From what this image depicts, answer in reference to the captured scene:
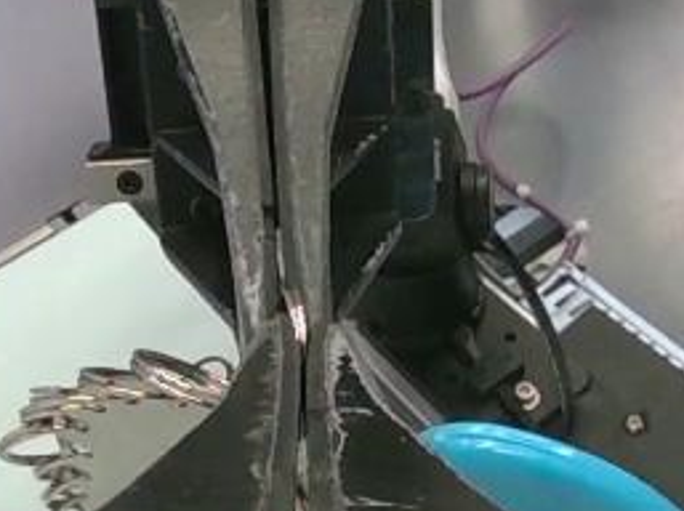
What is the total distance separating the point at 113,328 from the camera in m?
0.645

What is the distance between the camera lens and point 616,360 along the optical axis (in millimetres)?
551

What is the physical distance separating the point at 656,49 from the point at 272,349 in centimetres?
65.5

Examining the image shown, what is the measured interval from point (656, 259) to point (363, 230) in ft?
1.365

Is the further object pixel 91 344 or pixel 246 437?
pixel 91 344

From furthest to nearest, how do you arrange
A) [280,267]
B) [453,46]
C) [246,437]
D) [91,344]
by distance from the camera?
1. [453,46]
2. [91,344]
3. [280,267]
4. [246,437]

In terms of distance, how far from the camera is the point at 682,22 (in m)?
0.733

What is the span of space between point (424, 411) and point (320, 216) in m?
0.391

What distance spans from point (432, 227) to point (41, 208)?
398 mm

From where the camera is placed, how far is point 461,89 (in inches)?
28.72

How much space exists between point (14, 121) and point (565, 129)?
384 millimetres

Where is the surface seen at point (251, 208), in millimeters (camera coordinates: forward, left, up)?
(176, 15, 8)

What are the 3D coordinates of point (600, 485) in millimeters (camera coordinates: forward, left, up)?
(185, -45, -40)

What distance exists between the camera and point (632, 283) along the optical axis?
586 mm

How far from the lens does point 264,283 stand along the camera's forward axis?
171 mm

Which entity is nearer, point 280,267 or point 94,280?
point 280,267

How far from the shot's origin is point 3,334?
2.167 ft

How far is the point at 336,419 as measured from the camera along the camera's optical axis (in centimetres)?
10.3

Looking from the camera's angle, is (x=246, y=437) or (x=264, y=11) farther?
(x=264, y=11)

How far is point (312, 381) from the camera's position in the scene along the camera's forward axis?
11.8 centimetres

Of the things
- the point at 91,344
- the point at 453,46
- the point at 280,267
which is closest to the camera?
the point at 280,267

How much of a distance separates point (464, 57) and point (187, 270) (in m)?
0.562

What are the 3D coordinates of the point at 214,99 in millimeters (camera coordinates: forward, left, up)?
(185, 23, 28)
